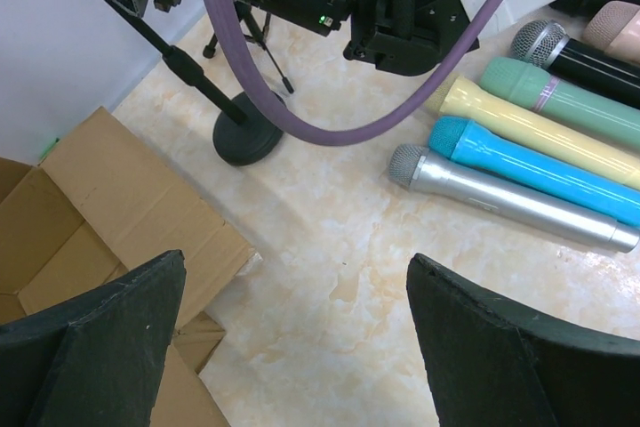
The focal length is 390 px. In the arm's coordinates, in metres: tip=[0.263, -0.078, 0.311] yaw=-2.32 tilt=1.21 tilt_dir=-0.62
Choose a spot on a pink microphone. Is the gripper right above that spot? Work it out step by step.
Pink microphone: at (624, 30)
Going straight down, the gripper lands at: (380, 311)
Gap right in the picture ≈ 0.260 m
Gap up in the picture ≈ 0.261 m
Picture right, in the arm's axes = (cos(yaw), sin(yaw)) = (cos(-2.32), sin(-2.32)) = (-0.681, -0.732)
Picture up, in the arm's axes = (-sin(yaw), cos(yaw)) = (0.732, -0.681)
Move = gap right · picture right + gap up · picture up = 0.260 · (-0.681, -0.732) + 0.261 · (0.732, -0.681) = (0.014, -0.368) m
New position = tip + move = (0.263, -0.078) + (0.014, -0.368) = (0.277, -0.446) m
Length of the move = √(0.014² + (-0.368)²) = 0.368 m
Lined up (within 0.02 m)? 0.368 ≥ 0.02, so no
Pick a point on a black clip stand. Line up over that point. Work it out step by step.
Black clip stand: at (247, 135)
Going straight down, the gripper lands at: (380, 311)
Gap right in the picture ≈ -0.148 m
Gap up in the picture ≈ 0.220 m
Picture right, in the arm's axes = (cos(yaw), sin(yaw)) = (cos(-2.32), sin(-2.32)) = (-0.681, -0.732)
Picture up, in the arm's axes = (-sin(yaw), cos(yaw)) = (0.732, -0.681)
Move = gap right · picture right + gap up · picture up = -0.148 · (-0.681, -0.732) + 0.220 · (0.732, -0.681) = (0.262, -0.041) m
New position = tip + move = (0.263, -0.078) + (0.262, -0.041) = (0.525, -0.119) m
Length of the move = √(0.262² + (-0.041)²) = 0.265 m
Lined up before moving (within 0.02 m)? 0.265 ≥ 0.02, so no
